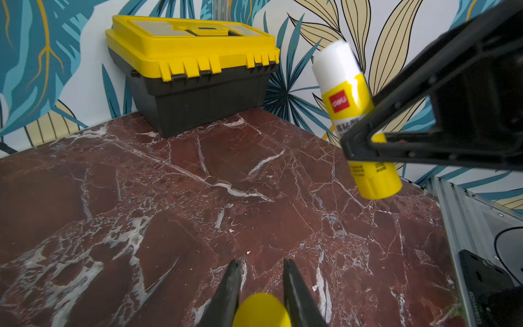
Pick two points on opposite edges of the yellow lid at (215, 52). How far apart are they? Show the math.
Real size ≈ 36.9 cm
Endpoints: (108, 45), (278, 57)
Size in pixels = √((278 - 108)² + (57 - 45)²) = 170 px
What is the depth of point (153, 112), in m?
0.374
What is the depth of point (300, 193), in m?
0.365
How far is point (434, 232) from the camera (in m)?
0.360
